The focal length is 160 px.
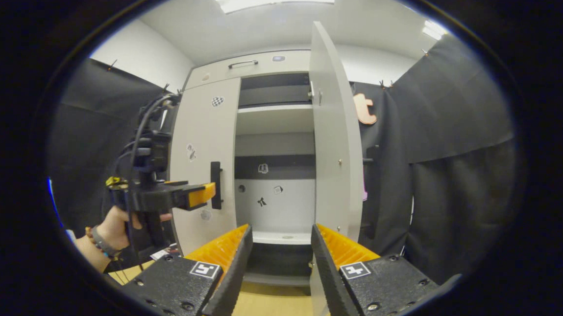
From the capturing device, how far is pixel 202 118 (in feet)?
0.587

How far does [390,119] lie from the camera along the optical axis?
0.368 meters

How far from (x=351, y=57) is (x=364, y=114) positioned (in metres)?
0.367

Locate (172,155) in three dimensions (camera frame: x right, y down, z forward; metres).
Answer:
(-0.150, -0.006, 0.180)

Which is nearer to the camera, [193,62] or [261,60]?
[261,60]

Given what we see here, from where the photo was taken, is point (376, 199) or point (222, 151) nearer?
point (222, 151)

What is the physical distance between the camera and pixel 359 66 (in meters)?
0.470

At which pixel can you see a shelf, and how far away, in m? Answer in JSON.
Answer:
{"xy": [275, 118], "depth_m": 0.218}

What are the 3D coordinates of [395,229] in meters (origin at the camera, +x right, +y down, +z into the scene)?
(0.322, 0.220, 0.309)

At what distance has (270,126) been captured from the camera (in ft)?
0.819

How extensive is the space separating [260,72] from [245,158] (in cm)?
17.6

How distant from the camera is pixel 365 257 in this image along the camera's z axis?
2.35 inches

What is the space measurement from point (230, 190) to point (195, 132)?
3.80 inches

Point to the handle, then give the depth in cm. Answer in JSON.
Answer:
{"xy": [216, 179], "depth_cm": 15.8}

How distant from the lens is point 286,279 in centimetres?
19.8

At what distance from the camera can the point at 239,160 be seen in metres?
0.293

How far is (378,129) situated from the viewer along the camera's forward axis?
373mm

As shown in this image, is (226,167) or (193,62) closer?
(226,167)

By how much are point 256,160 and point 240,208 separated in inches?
4.33
